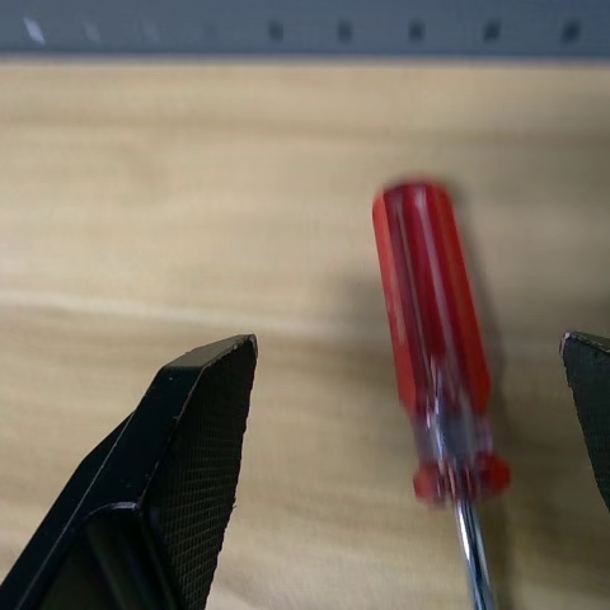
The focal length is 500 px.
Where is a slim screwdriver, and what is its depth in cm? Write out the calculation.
Position in the image: (431, 329)
Endpoints: (402, 403), (491, 388)
Apparent span = √((491 − 402)² + (403 − 388)²) = 90 px
Physical span ≈ 2.2 cm
Depth = focal length × physical span ÷ apparent span = 500 × 2.2 ÷ 90 = 12.2 cm
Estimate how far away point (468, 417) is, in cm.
11.8
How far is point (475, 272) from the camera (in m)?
0.150
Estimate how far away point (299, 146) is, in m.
0.178
